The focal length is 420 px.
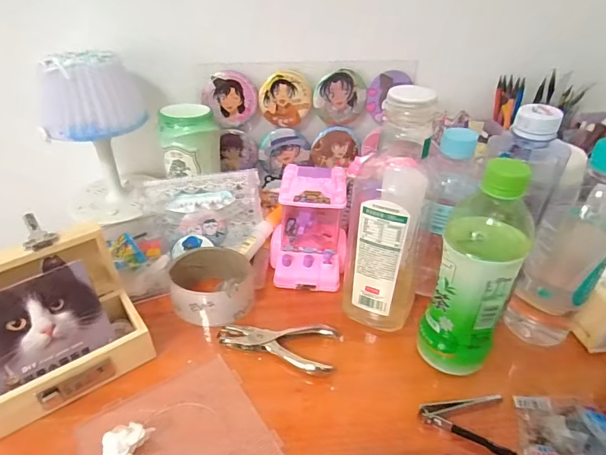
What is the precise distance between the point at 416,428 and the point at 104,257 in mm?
344

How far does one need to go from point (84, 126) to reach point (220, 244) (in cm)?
21.0

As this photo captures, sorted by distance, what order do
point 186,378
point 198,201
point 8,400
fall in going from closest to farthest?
point 8,400 → point 186,378 → point 198,201

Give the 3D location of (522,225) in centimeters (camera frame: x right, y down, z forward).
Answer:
(18.5, -0.1, 36.1)

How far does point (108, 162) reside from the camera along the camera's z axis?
51.1 cm

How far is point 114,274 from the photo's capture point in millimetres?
434

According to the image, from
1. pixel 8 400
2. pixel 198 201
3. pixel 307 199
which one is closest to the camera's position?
pixel 8 400

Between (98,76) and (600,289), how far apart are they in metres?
0.55

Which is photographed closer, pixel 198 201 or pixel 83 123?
pixel 83 123

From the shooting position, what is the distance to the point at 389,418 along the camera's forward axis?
0.38 meters

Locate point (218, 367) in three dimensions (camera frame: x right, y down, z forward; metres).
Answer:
(-0.085, 0.140, 0.410)

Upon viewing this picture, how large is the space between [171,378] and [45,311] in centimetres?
13.1

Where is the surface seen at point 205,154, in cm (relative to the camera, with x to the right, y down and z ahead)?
(-11.9, -8.9, 50.4)

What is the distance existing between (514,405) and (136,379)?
35.8 cm

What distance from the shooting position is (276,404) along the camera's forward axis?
0.38 meters

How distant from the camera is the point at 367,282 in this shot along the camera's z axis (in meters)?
0.43

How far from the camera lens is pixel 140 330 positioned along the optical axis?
0.39m

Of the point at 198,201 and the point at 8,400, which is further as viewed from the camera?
the point at 198,201

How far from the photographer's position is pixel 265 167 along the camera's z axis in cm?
60.2

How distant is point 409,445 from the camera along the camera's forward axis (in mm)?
358

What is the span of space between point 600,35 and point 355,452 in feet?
2.13

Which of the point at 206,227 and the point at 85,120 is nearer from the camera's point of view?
the point at 85,120

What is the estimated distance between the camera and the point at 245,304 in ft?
1.52
